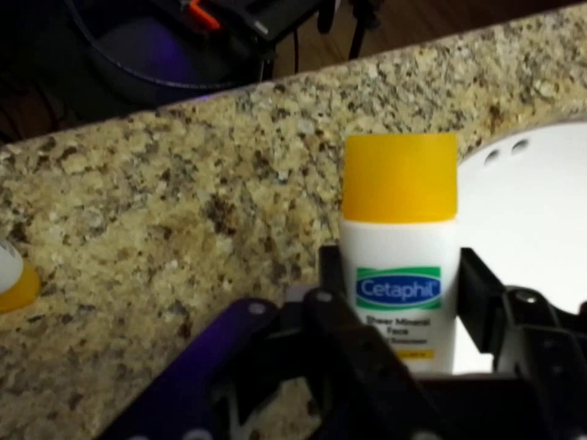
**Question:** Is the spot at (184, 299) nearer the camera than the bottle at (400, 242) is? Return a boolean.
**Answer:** False

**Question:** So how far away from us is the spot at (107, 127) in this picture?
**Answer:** The spot at (107, 127) lies at roughly 27.5 cm from the camera.

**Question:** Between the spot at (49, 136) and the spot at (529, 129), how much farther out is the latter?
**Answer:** The spot at (529, 129) sits deeper in the scene than the spot at (49, 136), by 5.0 cm.

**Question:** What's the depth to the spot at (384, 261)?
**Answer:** The camera's distance to the spot at (384, 261) comes out to 14.2 cm.

